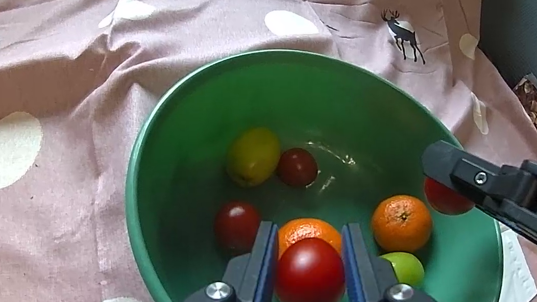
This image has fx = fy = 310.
Suppose I flip the picture like a mirror. Where does the red tomato @ (310,275) land relative to the green lime @ (407,270): left or right?
=> right
Suppose someone stood far beyond both objects, looking straight back toward the camera. Which would be farther from them, the red tomato @ (310,275) or the yellow lemon @ (254,155)?
=> the red tomato
From the viewpoint of someone standing in front of the camera but facing away from the lens, on which side, left or right, does the green lime @ (407,270) sit relative to the red tomato @ (310,275)?
=> right
The green bowl @ (160,147) would fall on which page of a book spread, right or left, if the image is printed as-is?
=> left
Is a rightward sweep from the image centre the one that risks meeting the green bowl @ (160,147)?
=> no
